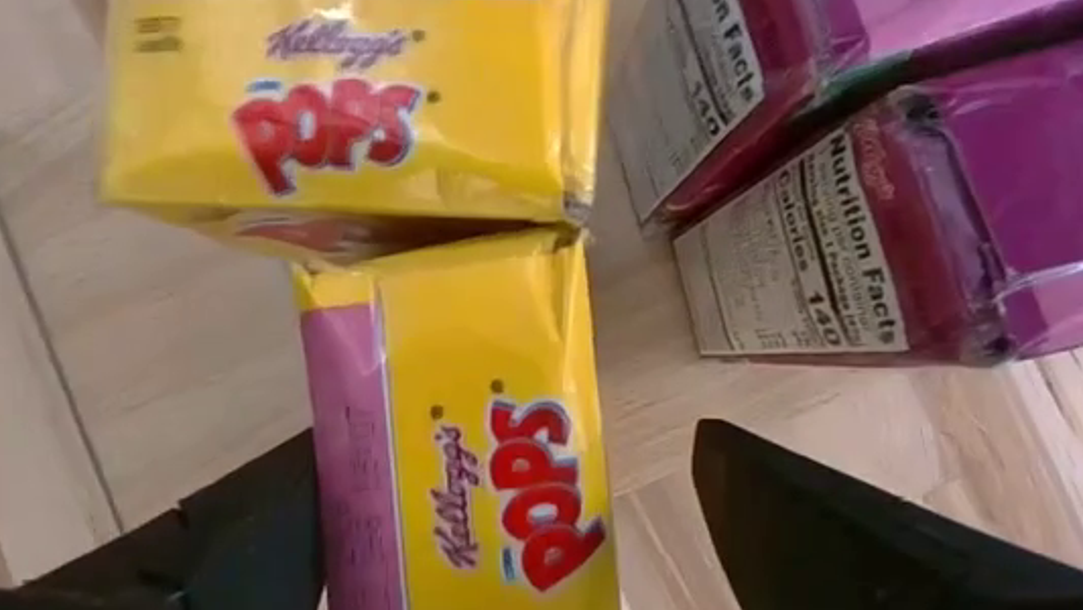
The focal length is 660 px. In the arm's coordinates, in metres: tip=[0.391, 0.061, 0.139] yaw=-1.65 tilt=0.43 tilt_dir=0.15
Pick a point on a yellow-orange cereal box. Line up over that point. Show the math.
Yellow-orange cereal box: pixel (466, 515)
Going straight down, the gripper lands at: (528, 448)
Error right in the image ≈ -0.008 m
Error up in the image ≈ -0.006 m
Image right, in the arm's axes = (cos(yaw), sin(yaw)) = (cos(-1.65), sin(-1.65)) = (-0.079, -0.997)
Image up, in the arm's axes = (-sin(yaw), cos(yaw)) = (0.997, -0.079)
Move = error right × image right + error up × image up = -0.008 × (-0.079, -0.997) + (-0.006) × (0.997, -0.079) = (-0.005, 0.008) m
Target = tip + move = (0.391, 0.061) + (-0.005, 0.008) = (0.386, 0.069) m
Distance to move = √((-0.005)² + 0.008²) = 0.009 m
Lined up already (within 0.02 m)? 0.009 < 0.02, so yes
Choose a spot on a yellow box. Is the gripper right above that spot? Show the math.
Yellow box: pixel (354, 116)
Going straight down, the gripper lands at: (528, 448)
Error right in the image ≈ -0.023 m
Error up in the image ≈ 0.046 m
Image right, in the arm's axes = (cos(yaw), sin(yaw)) = (cos(-1.65), sin(-1.65)) = (-0.079, -0.997)
Image up, in the arm's axes = (-sin(yaw), cos(yaw)) = (0.997, -0.079)
Move = error right × image right + error up × image up = -0.023 × (-0.079, -0.997) + 0.046 × (0.997, -0.079) = (0.048, 0.019) m
Target = tip + move = (0.391, 0.061) + (0.048, 0.019) = (0.439, 0.080) m
Distance to move = √(0.048² + 0.019²) = 0.052 m
Lined up (within 0.02 m)? 0.052 ≥ 0.02, so no
